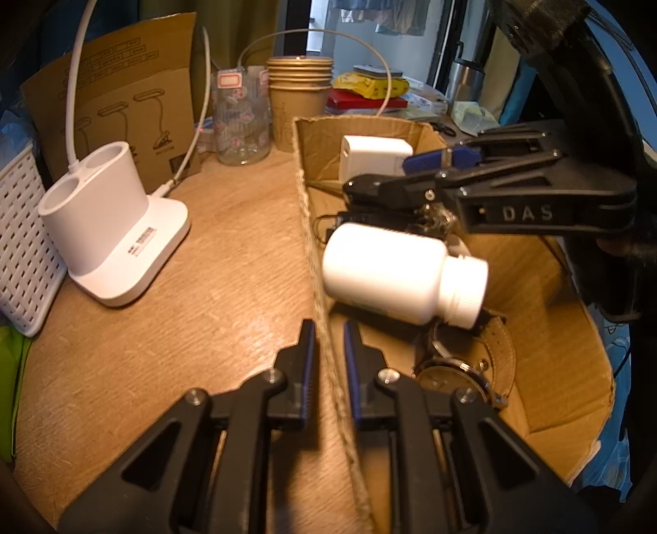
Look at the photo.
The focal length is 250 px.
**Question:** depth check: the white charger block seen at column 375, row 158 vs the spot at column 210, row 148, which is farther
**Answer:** spot at column 210, row 148

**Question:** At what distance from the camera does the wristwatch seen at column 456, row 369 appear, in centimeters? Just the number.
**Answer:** 9.2

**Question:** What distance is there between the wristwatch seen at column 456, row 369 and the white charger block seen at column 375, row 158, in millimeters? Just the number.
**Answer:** 165

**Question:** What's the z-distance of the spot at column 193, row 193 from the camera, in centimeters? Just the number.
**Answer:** 20.9

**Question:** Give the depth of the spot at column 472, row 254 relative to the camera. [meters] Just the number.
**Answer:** 0.159

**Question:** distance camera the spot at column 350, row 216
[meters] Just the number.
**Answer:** 0.170

